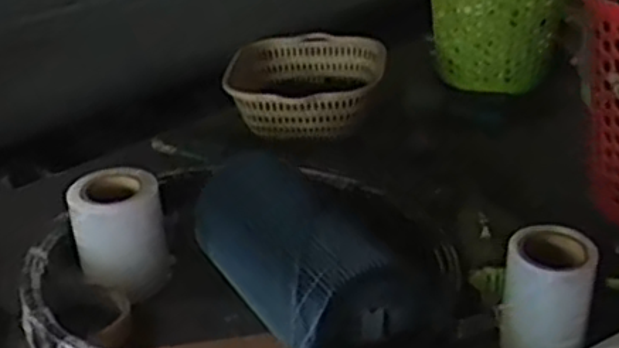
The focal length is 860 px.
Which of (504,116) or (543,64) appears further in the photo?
(543,64)

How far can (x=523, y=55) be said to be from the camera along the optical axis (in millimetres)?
1220

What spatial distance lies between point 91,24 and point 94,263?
3.697 feet

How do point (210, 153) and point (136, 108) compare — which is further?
point (136, 108)

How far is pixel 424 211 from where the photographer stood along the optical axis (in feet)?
2.82

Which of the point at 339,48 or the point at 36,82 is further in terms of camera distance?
the point at 36,82

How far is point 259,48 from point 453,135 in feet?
1.04

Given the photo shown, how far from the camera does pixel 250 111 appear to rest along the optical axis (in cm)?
110.1

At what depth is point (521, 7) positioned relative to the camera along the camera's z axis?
1.17 m

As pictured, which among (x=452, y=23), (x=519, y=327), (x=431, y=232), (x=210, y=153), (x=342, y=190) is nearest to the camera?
(x=519, y=327)

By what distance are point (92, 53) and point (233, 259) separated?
1168 mm

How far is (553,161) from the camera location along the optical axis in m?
1.08

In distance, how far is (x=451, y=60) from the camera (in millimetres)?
1239

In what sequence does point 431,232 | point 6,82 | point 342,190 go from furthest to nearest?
point 6,82, point 342,190, point 431,232

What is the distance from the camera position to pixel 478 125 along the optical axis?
1158 millimetres

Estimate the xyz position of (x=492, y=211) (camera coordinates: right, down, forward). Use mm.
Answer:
(193, 40, 903)

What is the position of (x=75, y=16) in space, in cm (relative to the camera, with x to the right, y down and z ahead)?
(-49.5, -33.5, 183.5)

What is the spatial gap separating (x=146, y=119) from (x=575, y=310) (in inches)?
53.01

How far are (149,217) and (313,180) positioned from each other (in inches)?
7.91

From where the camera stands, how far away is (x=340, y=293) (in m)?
0.66

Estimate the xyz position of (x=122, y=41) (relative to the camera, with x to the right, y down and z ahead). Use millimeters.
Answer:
(-400, -284, 1850)

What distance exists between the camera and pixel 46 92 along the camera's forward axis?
6.041ft

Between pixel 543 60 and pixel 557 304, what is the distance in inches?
25.19
